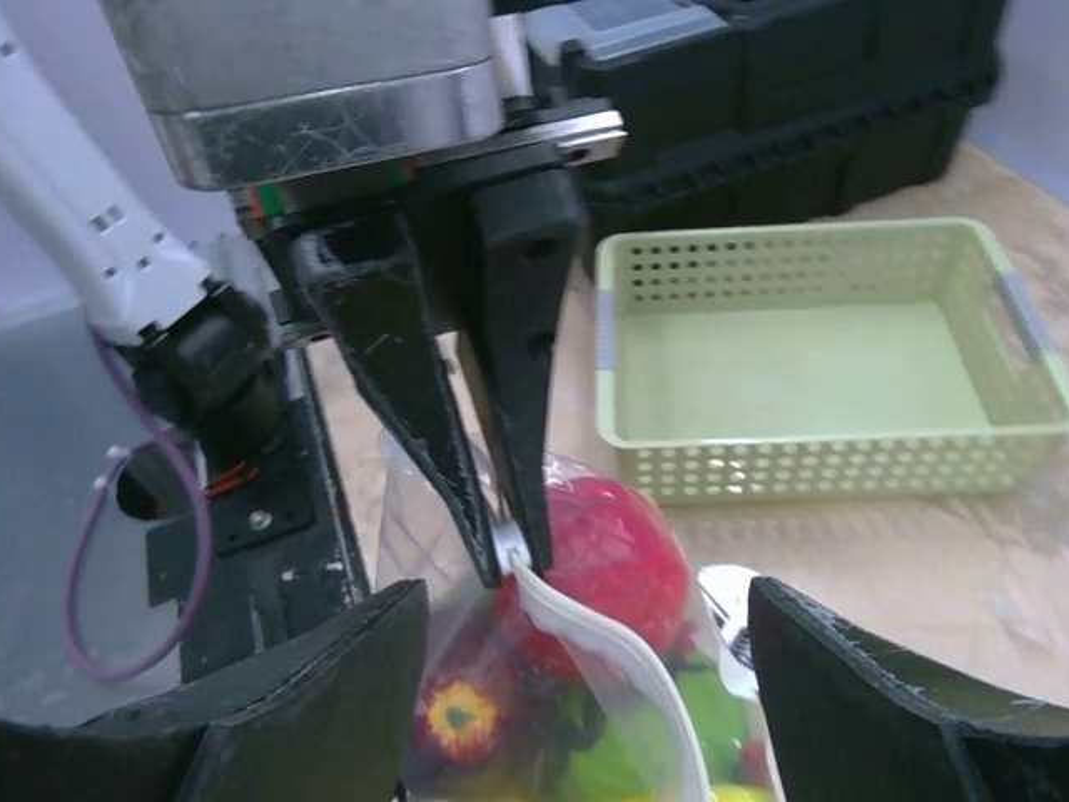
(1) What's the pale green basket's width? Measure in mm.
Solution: 293
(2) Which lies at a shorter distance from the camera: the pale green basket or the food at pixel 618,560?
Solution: food
